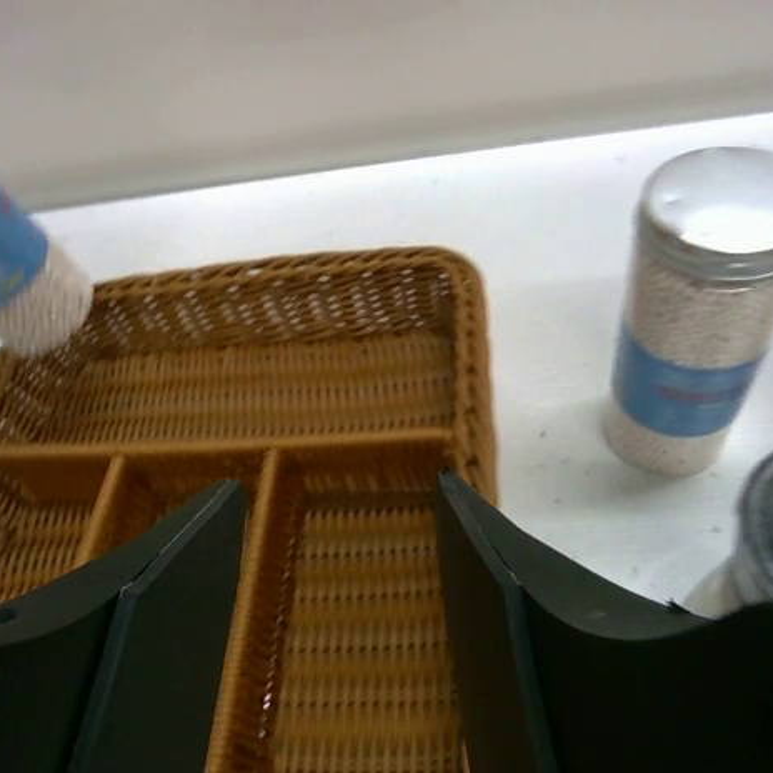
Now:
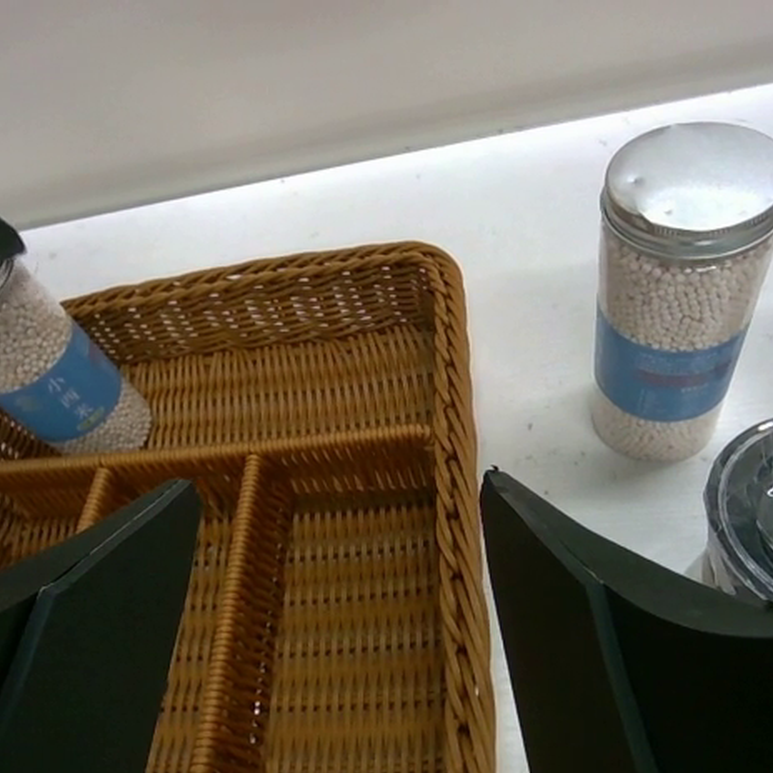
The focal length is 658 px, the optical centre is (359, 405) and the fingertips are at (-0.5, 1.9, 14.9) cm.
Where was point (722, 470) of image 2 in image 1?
[754, 487]
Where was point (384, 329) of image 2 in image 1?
[399, 331]
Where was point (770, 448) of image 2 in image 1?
out of view
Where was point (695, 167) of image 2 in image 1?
[732, 191]
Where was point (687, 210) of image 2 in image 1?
[722, 232]
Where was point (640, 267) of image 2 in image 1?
[671, 285]
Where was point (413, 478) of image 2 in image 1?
[427, 481]
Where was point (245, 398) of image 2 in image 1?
[259, 394]
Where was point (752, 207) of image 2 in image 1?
out of view
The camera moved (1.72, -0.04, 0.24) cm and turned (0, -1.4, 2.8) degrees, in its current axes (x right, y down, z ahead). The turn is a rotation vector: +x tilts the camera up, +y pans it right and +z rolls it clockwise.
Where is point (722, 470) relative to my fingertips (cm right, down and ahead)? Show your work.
Match in image 1: (754, 487)
Lens distortion: small
With the camera's turn undone = (754, 487) rotated by (0, 1.4, -2.8) degrees = (780, 468)
Disparity in x = 780 − 722 = 58 px
Pixels from centre = 780 − 359 = 421 px
Depth = (focal length × move right − pixels from centre × move ahead) / disparity = (658 × 1.72 − 421 × 0.24) / 58 = (1131.76 − 101.04) / 58 = 1030.72 / 58 = 17.8 cm
Right of the camera = (x − centre x) × depth / focal length = (722 − 359) × 17.8 / 658 = 9.8 cm
Down from the camera = (y − centre y) × depth / focal length = (470 − 405) × 17.8 / 658 = 1.8 cm
Offset = (right, down, depth) − fingertips = (9.8, 1.8, 17.8) − (-0.5, 1.9, 14.9) = (10.3, -0.1, 2.9) cm
Between the fingers? no
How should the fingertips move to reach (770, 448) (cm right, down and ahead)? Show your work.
Match in image 1: out of view, so can't triangulate
Depth by eye ≈ 17.9 cm
Right of the camera = (x − centre x) × depth / focal length = (770 − 359) × 17.9 / 658 = 11.2 cm
Down from the camera = (y − centre y) × depth / focal length = (448 − 405) × 17.9 / 658 = 1.2 cm
Offset = (right, down, depth) − fingertips = (11.2, 1.2, 17.9) − (-0.5, 1.9, 14.9) = (11.7, -0.7, 3.0) cm
Between the fingers? no
